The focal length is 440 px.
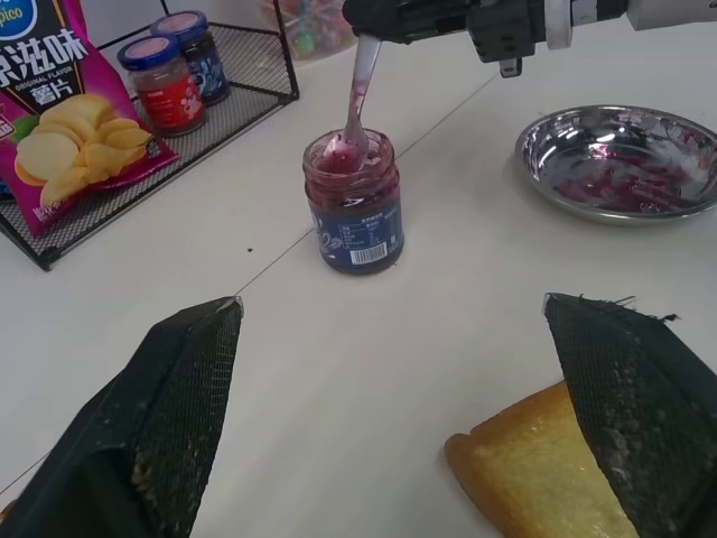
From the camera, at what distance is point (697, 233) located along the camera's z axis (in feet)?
0.93

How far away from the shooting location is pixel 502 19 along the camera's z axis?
0.21 m

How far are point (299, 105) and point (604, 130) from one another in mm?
294

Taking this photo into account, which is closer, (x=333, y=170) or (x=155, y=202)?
(x=333, y=170)

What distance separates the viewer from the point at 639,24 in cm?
19.5

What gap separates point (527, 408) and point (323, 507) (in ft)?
0.34

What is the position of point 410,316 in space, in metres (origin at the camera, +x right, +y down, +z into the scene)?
(0.031, 0.027, 0.267)

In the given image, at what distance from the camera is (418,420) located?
0.22m

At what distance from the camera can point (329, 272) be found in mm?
300

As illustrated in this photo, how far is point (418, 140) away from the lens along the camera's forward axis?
399 mm

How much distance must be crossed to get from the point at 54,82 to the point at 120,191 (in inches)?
4.00

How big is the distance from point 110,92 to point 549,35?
0.32 m

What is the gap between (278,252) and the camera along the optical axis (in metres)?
0.32

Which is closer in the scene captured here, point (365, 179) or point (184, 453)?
point (184, 453)

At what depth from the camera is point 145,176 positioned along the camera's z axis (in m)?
0.40

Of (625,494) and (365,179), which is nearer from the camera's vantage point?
(625,494)

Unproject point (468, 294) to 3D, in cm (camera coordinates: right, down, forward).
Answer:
(6.8, 1.4, 27.3)
